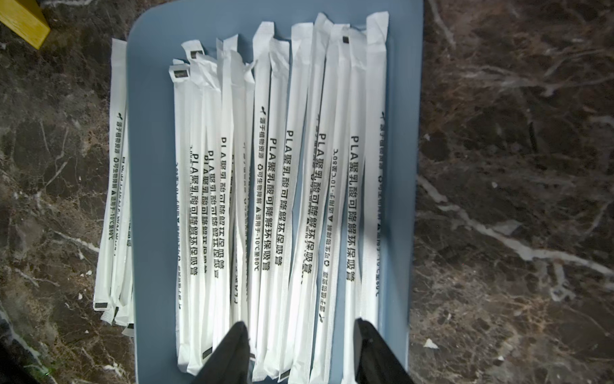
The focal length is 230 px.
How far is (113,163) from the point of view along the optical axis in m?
0.206

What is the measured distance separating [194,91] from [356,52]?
12.4 cm

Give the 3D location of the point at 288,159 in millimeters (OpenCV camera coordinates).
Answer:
(-13, -21, 162)

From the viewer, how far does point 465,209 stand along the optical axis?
0.473ft

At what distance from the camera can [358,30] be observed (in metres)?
0.152

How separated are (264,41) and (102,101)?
0.605ft

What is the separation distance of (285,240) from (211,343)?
0.107m

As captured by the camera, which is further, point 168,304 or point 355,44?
point 168,304

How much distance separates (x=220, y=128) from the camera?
169 millimetres

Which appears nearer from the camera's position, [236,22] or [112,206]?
[236,22]

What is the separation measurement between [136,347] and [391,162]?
0.716 feet

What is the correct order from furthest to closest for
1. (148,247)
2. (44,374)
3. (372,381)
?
1. (44,374)
2. (148,247)
3. (372,381)

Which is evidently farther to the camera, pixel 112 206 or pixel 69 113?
pixel 69 113

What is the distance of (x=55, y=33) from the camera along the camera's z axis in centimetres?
23.5

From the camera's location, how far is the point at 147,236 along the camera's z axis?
16.6 centimetres

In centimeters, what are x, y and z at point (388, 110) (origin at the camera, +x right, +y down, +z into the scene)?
(5.1, -4.8, 14.8)

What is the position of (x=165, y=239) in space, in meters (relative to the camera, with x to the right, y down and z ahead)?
(-0.114, 0.036, 0.178)

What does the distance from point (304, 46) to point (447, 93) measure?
0.313ft

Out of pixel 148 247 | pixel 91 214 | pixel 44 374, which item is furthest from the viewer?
pixel 44 374

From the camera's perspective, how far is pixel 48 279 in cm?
24.9

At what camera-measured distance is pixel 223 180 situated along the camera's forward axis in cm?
16.8

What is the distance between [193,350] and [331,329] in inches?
4.58

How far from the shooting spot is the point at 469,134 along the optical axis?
0.143 meters
